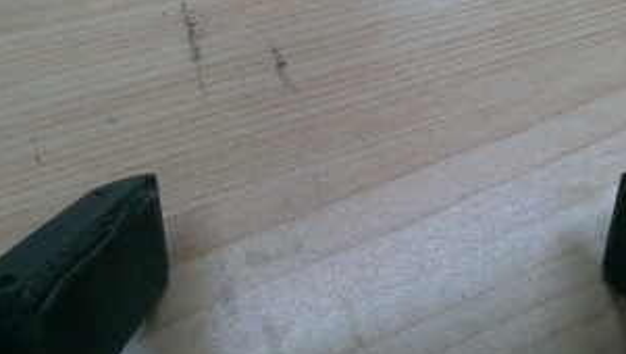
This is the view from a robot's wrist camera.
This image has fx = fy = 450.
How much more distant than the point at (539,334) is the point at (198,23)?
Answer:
About 4.0 centimetres.
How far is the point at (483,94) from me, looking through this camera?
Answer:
About 11.2 centimetres.
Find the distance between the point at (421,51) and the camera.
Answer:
About 11.9 centimetres.
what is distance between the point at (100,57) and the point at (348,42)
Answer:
About 6.7 centimetres.
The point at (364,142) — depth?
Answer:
About 10.8 centimetres.
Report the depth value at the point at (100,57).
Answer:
About 12.3 centimetres.
